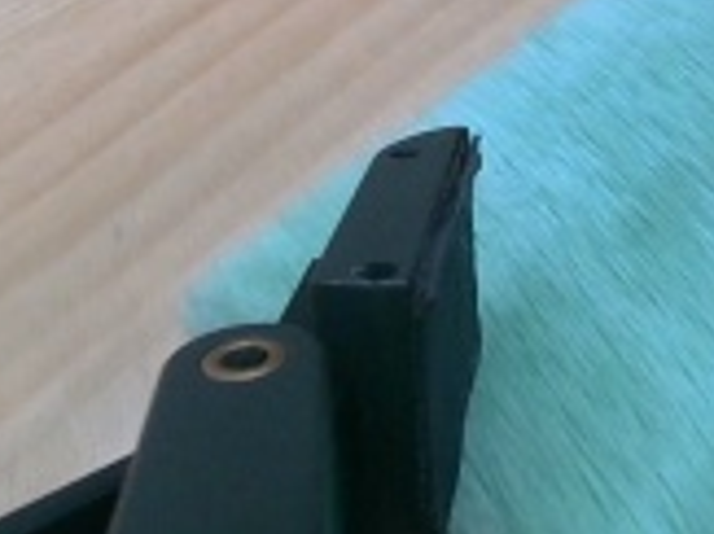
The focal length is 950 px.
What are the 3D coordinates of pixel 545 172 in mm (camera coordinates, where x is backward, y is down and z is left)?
(-137, -14, -28)

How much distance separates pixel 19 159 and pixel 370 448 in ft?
0.362

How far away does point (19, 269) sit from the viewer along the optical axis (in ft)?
0.517

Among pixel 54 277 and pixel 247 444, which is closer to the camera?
pixel 247 444

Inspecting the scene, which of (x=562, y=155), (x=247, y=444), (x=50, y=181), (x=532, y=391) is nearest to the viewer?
(x=247, y=444)

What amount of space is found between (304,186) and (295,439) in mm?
101

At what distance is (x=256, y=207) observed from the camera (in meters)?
0.162

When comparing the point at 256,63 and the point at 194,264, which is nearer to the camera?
the point at 194,264

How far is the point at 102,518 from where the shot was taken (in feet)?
0.245

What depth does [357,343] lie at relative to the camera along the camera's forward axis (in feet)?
0.252

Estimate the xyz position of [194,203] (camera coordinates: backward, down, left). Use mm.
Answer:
(-162, -10, 25)

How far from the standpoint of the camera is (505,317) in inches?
4.81

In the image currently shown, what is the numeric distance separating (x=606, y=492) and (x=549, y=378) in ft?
0.052

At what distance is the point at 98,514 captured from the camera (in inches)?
2.94

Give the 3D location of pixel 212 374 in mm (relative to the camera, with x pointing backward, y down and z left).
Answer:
(-74, 8, 10)

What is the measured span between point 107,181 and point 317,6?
0.052m

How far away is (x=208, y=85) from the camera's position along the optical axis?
17.5 centimetres

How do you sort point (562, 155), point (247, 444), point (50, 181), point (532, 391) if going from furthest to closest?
point (50, 181)
point (562, 155)
point (532, 391)
point (247, 444)

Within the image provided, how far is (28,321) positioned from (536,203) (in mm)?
76

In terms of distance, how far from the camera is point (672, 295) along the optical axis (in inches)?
4.81

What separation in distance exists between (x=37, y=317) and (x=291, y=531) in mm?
104

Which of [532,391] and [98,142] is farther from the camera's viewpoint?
[98,142]

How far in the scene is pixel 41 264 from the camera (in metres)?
0.158
